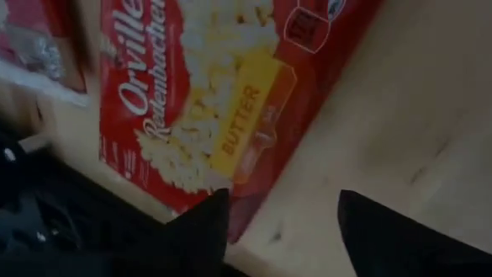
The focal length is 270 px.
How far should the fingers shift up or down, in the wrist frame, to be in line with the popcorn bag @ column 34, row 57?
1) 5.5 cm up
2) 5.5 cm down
1
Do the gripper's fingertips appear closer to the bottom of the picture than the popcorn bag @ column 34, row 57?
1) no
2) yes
2
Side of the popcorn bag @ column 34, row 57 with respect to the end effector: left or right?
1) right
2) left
2
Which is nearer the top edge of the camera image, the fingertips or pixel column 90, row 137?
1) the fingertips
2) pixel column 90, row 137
2
